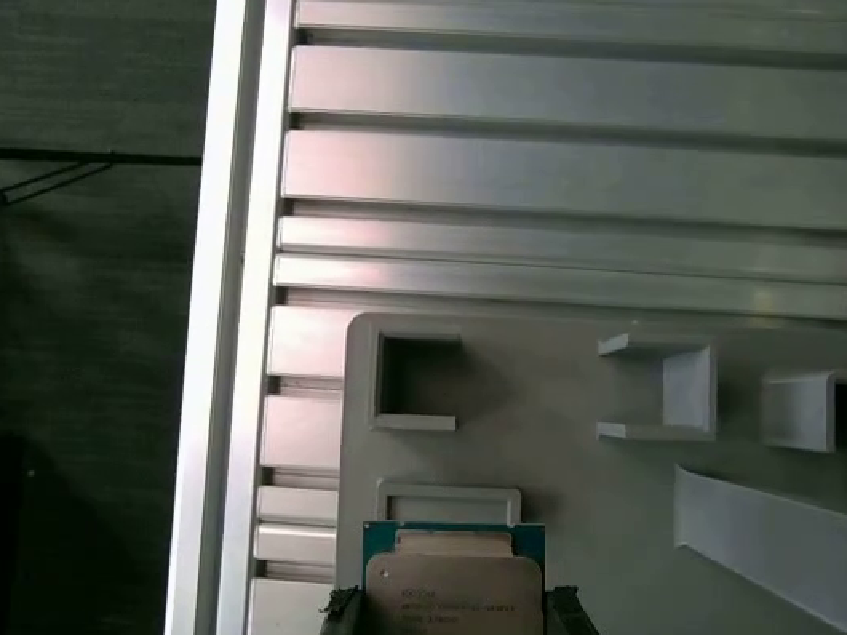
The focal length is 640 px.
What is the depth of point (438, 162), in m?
0.28
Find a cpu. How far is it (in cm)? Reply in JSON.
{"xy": [449, 603], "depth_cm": 15.1}
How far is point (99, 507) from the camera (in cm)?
110.6
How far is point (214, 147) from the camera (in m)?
0.29
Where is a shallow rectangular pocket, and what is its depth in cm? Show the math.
Pixel: (448, 504)
Edges: (377, 499), (520, 507)
Apparent size = √((520 − 377)² + (507 − 499)²) = 143 px
Actual size ≈ 5.7 cm
Distance from the camera = focal length × actual size ÷ apparent size = 640 × 5.7 ÷ 143 = 25.5 cm
